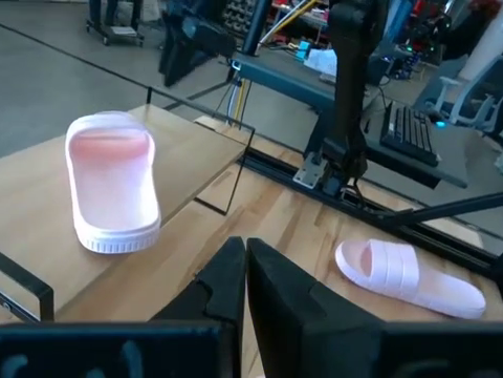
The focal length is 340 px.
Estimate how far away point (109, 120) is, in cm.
37.3
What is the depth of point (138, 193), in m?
0.35
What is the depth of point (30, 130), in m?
2.36
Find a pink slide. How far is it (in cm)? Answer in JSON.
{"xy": [377, 263], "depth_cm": 55.7}
